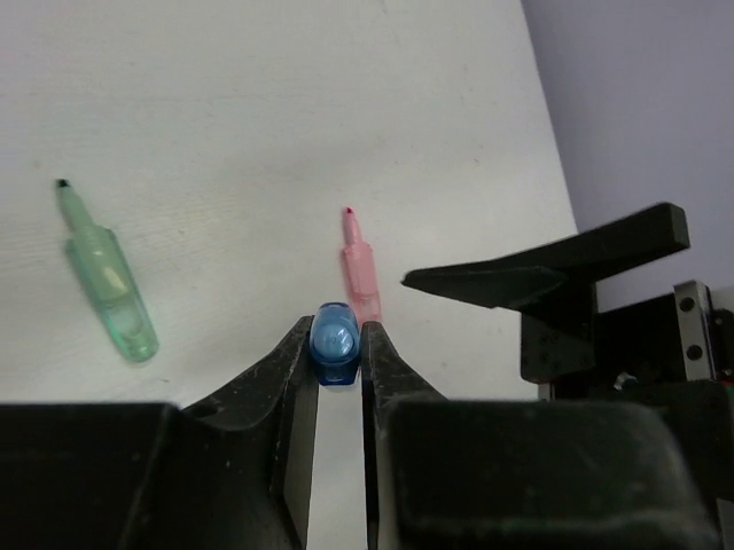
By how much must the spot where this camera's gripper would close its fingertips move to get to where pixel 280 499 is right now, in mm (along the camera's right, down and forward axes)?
(-9, 24, -67)

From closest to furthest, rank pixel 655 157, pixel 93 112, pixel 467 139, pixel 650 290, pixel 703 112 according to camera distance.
1. pixel 93 112
2. pixel 467 139
3. pixel 703 112
4. pixel 655 157
5. pixel 650 290

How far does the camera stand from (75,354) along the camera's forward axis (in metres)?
0.26

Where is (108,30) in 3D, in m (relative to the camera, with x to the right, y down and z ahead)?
(-0.163, -0.162, 0.290)

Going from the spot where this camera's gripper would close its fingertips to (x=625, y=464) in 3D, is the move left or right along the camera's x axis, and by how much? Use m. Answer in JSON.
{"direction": "right", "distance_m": 0.024}

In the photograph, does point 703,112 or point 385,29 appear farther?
point 703,112

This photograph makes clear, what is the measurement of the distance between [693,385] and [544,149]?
1.677 feet

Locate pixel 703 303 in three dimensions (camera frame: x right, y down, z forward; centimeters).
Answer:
(13.9, 1.0, 18.0)

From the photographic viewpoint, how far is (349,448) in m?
0.38

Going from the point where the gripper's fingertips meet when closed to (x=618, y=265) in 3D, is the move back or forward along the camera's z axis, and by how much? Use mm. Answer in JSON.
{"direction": "forward", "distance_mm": 47}

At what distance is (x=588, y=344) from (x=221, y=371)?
23.3 cm

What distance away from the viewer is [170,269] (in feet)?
0.99

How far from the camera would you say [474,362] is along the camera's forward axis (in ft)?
1.58

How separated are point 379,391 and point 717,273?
2.246ft

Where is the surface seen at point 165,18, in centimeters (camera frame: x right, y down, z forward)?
(-13.5, -18.3, 31.3)

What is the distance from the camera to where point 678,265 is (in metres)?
0.61

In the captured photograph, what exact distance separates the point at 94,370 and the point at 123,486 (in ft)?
0.90

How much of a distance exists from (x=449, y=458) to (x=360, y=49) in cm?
45.2

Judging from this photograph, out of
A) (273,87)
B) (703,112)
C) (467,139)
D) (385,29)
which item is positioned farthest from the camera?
(703,112)

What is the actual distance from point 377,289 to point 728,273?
0.49 m

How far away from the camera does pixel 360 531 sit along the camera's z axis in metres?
0.37

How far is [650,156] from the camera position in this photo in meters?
0.60

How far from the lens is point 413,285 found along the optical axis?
0.24m

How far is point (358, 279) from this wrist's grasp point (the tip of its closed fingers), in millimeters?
234

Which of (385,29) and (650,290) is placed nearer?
(385,29)

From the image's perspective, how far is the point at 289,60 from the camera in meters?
0.37

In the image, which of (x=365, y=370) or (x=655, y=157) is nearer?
(x=365, y=370)
